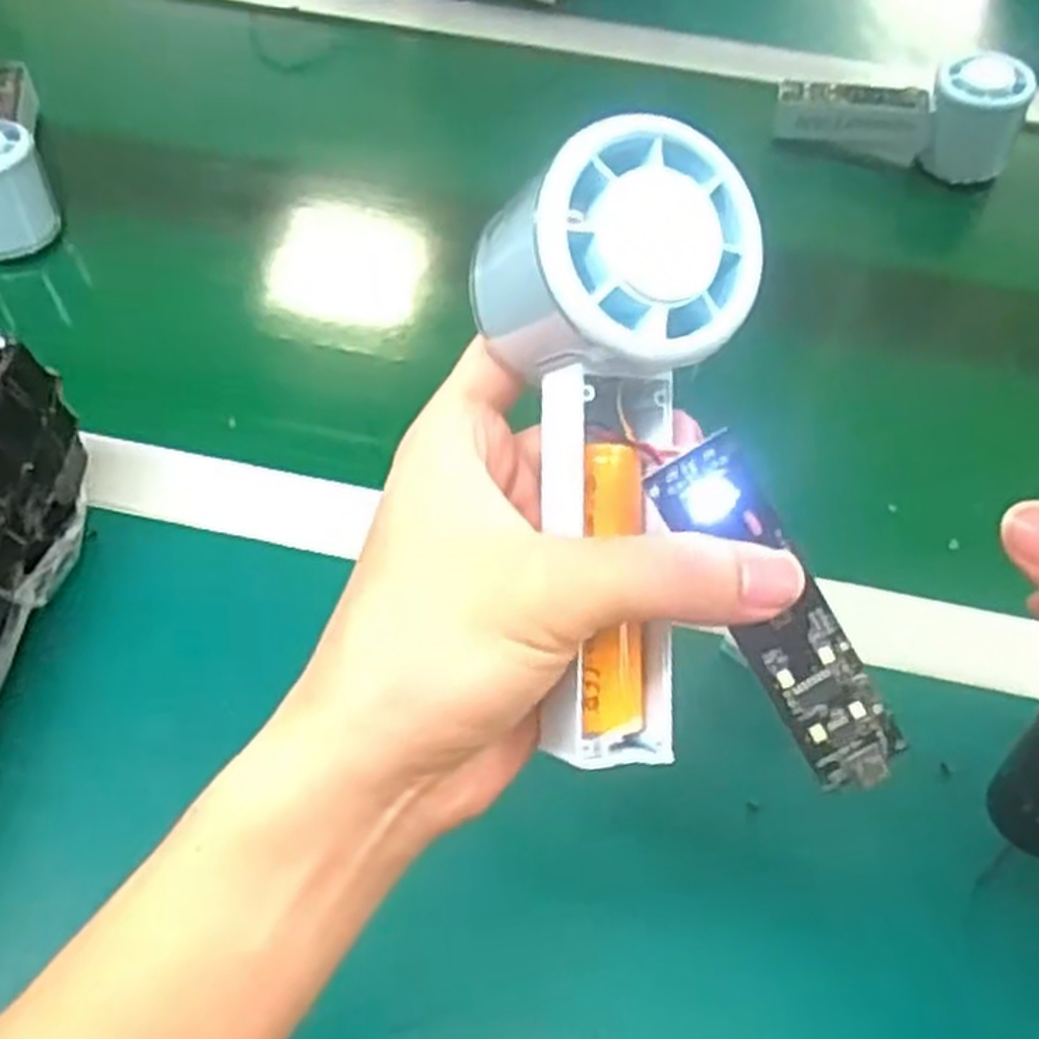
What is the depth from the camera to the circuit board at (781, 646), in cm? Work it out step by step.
Edge pixels: (683, 454), (879, 781)
Real size across the line of sight ≈ 9.0 cm
Size in the image = √((879 - 683)² + (781 - 454)²) = 381 px
Focal length ≈ 1020 px
Distance from the camera = focal length × real size / size in the image = 1020 × 9.0 / 381 = 24.1 cm
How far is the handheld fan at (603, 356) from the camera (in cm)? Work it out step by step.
Edge pixels: (657, 116), (542, 751)
Real size across the line of sight ≈ 16.2 cm
Size in the image = √((657 - 542)² + (751 - 116)²) = 645 px
Distance from the camera = focal length × real size / size in the image = 1020 × 16.2 / 645 = 25.6 cm
